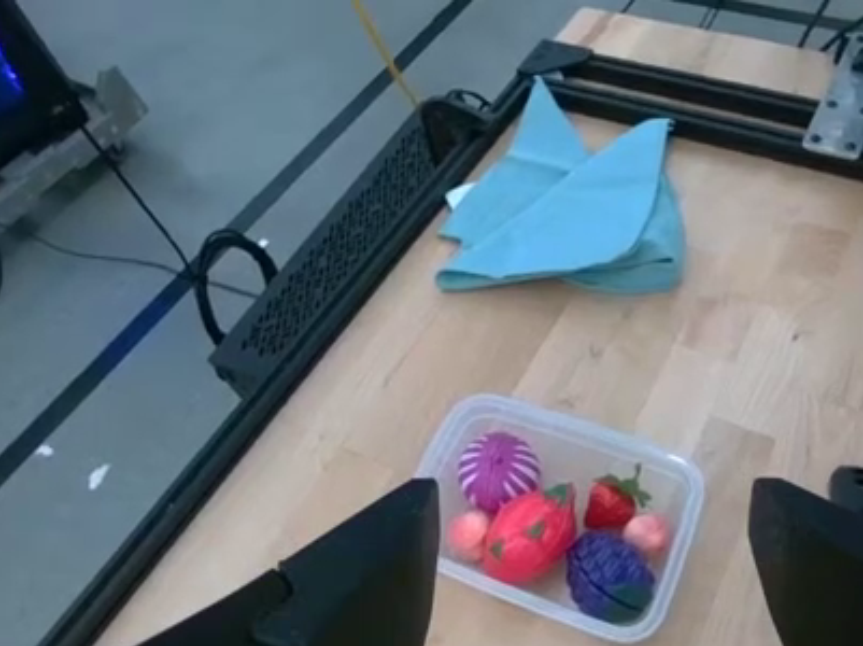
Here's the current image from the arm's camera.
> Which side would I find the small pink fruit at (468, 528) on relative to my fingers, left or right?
Left
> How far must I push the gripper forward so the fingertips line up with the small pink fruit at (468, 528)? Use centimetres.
29.3 centimetres
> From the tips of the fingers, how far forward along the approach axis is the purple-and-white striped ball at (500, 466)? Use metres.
0.311 metres
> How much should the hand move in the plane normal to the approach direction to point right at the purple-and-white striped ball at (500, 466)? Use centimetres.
Left by 3.5 centimetres, then down by 14.2 centimetres
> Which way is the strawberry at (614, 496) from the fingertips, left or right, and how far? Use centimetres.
Right by 3.8 centimetres
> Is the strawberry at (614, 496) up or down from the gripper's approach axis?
Down
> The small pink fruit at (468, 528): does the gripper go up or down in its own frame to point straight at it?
Down
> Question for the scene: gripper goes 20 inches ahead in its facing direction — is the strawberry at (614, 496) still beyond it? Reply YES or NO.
NO
